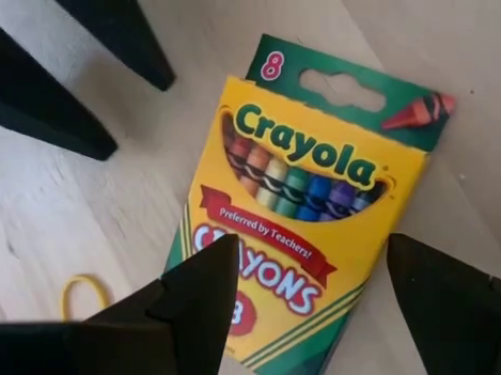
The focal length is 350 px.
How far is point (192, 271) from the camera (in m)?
0.077
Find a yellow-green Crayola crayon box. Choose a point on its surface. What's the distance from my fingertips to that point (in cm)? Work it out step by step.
Where the fingertips would meet: at (318, 249), depth ≈ 10.9 cm
Yellow-green Crayola crayon box: at (311, 165), depth ≈ 11.3 cm
Ahead = object depth - fingertip depth = 11.3 - 10.9 = 0.4 cm
Right of the fingertips ≈ -0.2 cm
Down from the fingertips ≈ -2.7 cm
Distance = sqrt(ahead^2 + right^2 + down^2) = sqrt(0.4^2 + (-0.2)^2 + (-2.7)^2) = 2.7 cm
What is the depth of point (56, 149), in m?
0.170
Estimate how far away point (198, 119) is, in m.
0.140
